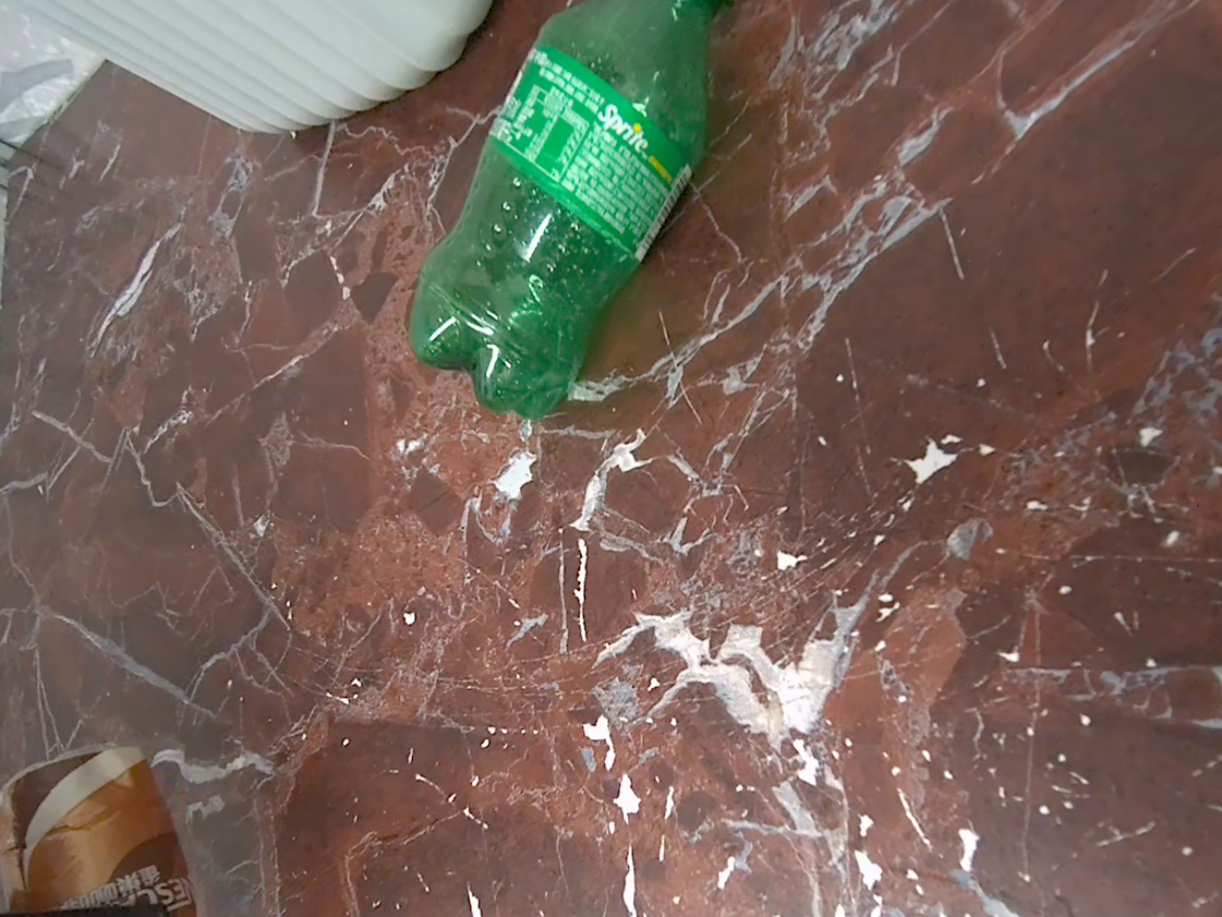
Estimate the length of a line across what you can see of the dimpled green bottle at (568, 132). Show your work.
Actual size ~ 5.9 cm
Opposite edges: (506, 101), (682, 189)
Apparent size = sqrt((682 - 506)**2 + (189 - 101)**2) = 197 px
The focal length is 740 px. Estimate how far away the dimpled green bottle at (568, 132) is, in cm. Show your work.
Distance = focal length * actual size / apparent size = 740 * 5.9 / 197 = 22.2 cm
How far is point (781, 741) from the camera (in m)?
0.23
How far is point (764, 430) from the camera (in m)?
0.24
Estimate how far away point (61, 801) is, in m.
0.31
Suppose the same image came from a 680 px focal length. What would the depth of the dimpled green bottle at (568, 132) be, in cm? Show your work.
Distance = focal length * actual size / apparent size = 680 * 5.9 / 197 = 20.4 cm
